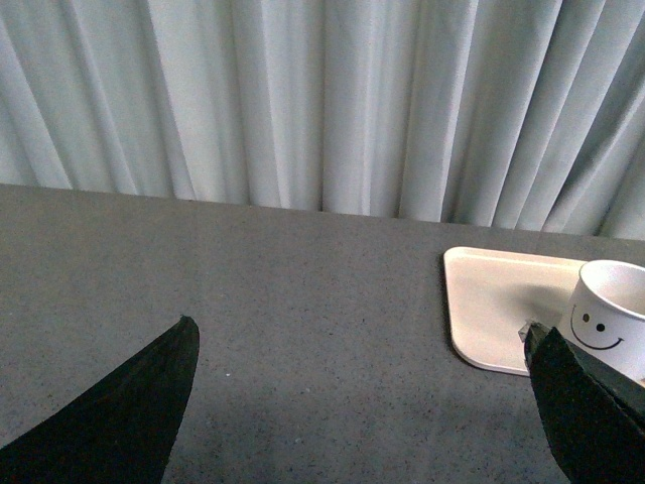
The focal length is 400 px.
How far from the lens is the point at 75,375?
382 millimetres

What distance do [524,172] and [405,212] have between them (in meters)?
0.190

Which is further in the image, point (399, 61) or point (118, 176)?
point (118, 176)

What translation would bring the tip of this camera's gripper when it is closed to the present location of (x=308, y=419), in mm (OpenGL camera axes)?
(-20, -127, -245)

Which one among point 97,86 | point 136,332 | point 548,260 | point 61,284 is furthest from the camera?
point 97,86

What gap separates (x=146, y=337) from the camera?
42.7 centimetres

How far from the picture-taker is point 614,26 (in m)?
0.462

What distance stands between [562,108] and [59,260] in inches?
28.22

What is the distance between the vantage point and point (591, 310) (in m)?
0.371

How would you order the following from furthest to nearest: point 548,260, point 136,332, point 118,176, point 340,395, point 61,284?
point 118,176 > point 548,260 > point 61,284 > point 136,332 > point 340,395

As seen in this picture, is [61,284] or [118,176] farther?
[118,176]

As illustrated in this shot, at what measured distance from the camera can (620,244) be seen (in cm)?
61.9

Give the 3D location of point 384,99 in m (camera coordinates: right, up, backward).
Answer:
(0.094, 0.223, -0.603)

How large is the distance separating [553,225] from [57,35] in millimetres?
823

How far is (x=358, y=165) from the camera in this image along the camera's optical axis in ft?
2.090

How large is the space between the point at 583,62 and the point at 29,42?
77.9 cm

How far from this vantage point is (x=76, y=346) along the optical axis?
1.361 feet

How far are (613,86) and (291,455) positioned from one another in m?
0.584

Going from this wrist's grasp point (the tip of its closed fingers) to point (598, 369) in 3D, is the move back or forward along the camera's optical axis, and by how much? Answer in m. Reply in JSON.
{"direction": "back", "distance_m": 0.022}

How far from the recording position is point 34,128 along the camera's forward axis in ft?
2.222

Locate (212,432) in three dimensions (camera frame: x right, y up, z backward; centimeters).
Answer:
(-9.2, -15.4, -33.4)

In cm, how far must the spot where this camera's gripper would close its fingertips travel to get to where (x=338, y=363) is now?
31.4

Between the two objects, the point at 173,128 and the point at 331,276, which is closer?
the point at 331,276

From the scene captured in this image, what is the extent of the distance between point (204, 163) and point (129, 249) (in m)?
0.194

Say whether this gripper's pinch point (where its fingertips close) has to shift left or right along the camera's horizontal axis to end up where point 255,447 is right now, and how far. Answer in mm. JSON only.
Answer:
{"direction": "left", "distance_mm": 63}

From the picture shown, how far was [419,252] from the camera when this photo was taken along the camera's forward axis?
58.9cm

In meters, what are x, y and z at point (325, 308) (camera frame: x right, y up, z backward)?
(0.004, -0.071, -0.475)
